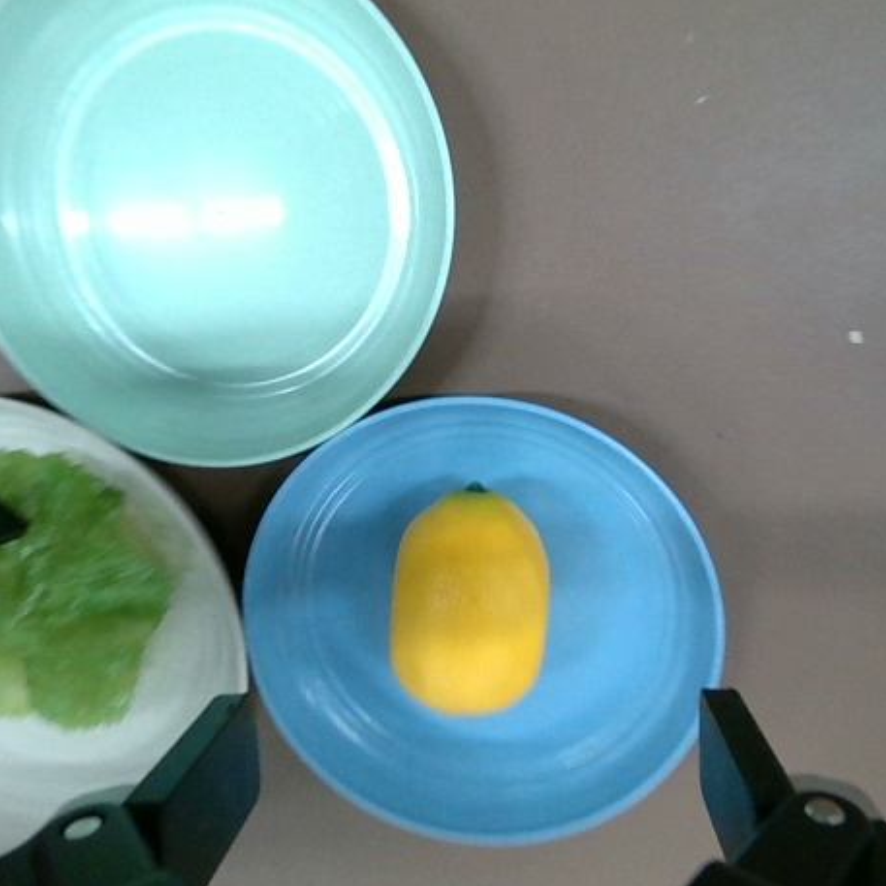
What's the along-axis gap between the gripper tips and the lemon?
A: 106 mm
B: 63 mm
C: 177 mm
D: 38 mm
A
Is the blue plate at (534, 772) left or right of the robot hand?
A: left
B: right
B
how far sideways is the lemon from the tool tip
left: 9 mm
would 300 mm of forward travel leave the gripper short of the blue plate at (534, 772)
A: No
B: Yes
A
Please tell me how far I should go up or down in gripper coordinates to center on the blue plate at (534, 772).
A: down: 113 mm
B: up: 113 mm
A
